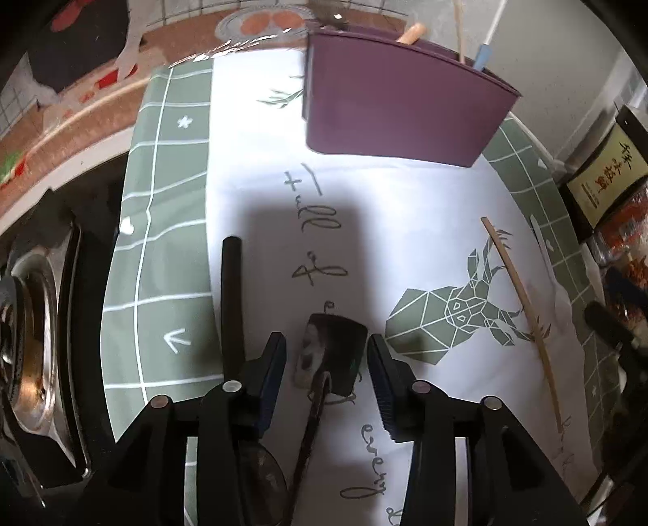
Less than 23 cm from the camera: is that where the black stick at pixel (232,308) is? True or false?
true
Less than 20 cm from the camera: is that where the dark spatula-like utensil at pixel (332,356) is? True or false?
true
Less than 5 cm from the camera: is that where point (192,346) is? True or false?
false
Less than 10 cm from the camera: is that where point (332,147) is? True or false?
false
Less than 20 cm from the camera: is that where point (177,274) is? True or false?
true
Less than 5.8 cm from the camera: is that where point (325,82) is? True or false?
false
